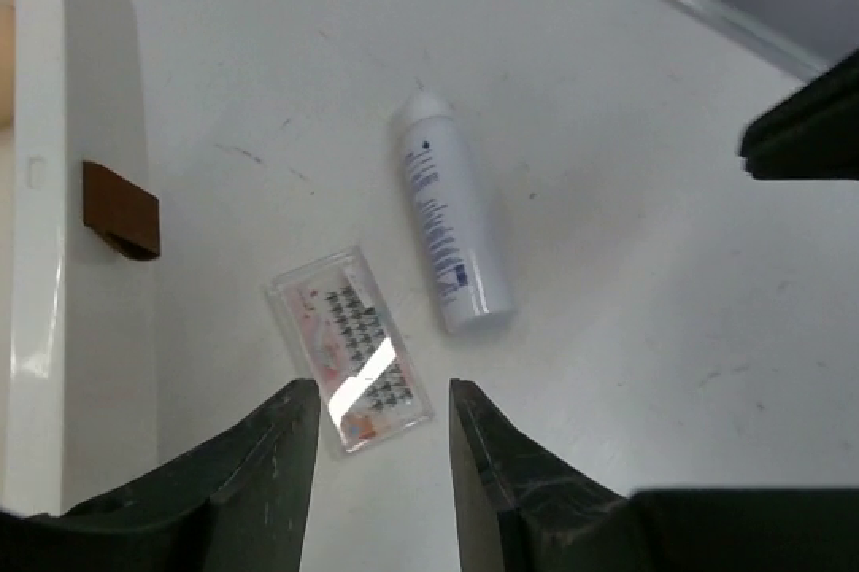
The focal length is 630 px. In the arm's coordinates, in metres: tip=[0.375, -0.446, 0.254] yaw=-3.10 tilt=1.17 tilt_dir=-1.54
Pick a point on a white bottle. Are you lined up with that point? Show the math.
White bottle: pixel (450, 197)
Spot straight below the gripper: (384, 461)
Gap right in the image ≈ 0.036 m
Gap up in the image ≈ 0.150 m
Image right, in the arm's axes = (cos(yaw), sin(yaw)) = (cos(-3.10), sin(-3.10)) = (-0.999, -0.042)
Image up, in the arm's axes = (-sin(yaw), cos(yaw)) = (0.042, -0.999)
Move = gap right * image right + gap up * image up = 0.036 * (-0.999, -0.042) + 0.150 * (0.042, -0.999) = (-0.030, -0.151) m
Target = tip + move = (0.375, -0.446) + (-0.030, -0.151) = (0.345, -0.597) m
Distance to move = sqrt((-0.030)^2 + (-0.151)^2) = 0.154 m
Lined up (within 0.02 m)? 0.154 >= 0.02, so no
